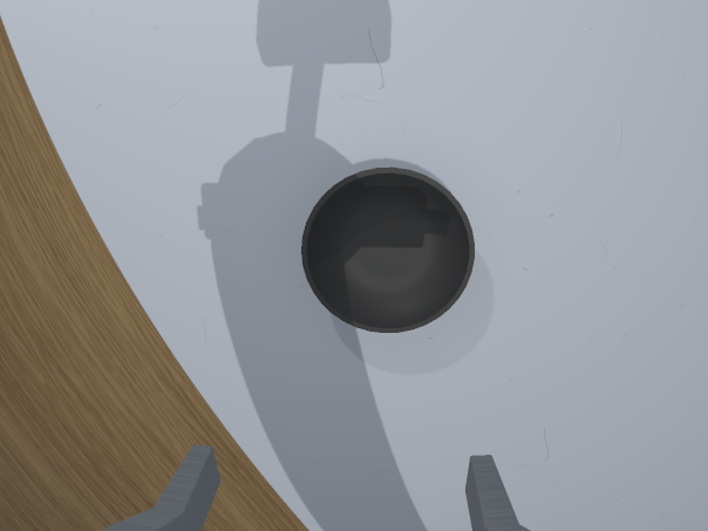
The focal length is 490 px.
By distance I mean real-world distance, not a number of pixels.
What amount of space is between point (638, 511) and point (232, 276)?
1.294 feet

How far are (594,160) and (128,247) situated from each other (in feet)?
0.96

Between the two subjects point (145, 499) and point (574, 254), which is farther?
point (145, 499)

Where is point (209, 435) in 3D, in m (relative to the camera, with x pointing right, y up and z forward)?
(-0.403, -0.465, 1.243)

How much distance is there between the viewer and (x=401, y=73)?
24.8cm

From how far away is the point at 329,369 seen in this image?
1.016 feet

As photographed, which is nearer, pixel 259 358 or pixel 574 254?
pixel 574 254

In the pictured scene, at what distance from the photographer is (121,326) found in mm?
1152

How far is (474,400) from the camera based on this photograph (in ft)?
1.02

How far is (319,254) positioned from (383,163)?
0.06 metres

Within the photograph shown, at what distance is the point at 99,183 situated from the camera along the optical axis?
0.28m

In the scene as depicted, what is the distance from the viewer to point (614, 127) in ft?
0.81

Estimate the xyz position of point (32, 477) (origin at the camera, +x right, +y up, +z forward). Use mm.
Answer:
(-1198, -769, 1403)

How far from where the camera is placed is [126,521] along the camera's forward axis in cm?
8.2

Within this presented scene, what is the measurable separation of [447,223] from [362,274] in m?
0.06

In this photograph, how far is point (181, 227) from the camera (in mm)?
285
